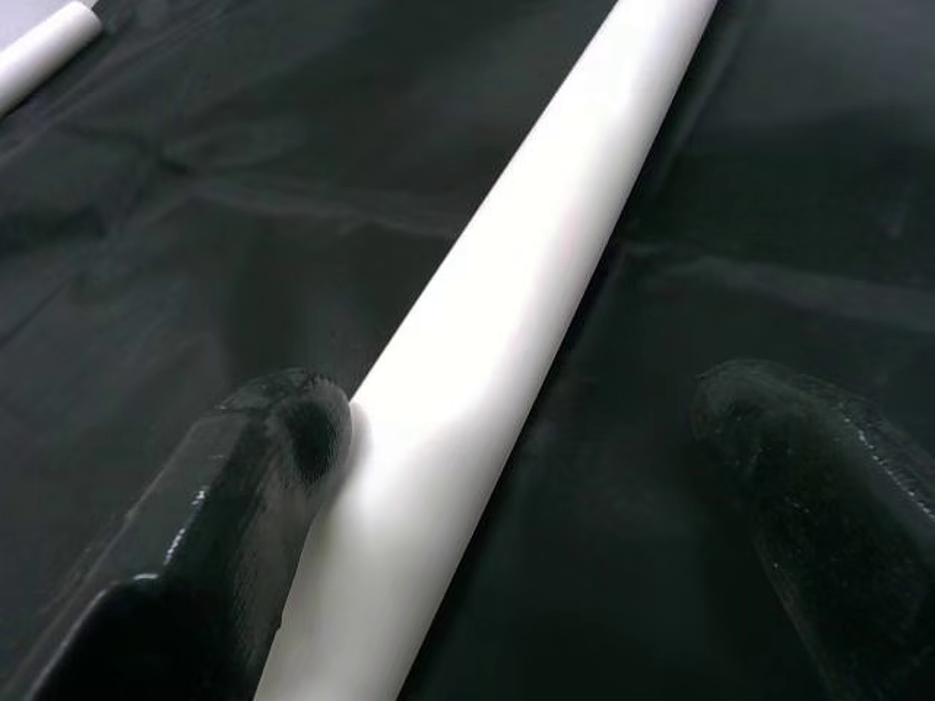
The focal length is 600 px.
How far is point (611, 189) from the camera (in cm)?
13.4
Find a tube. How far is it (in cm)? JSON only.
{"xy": [446, 397], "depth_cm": 10.6}
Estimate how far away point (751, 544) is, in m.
0.10
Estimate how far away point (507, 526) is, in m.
0.12
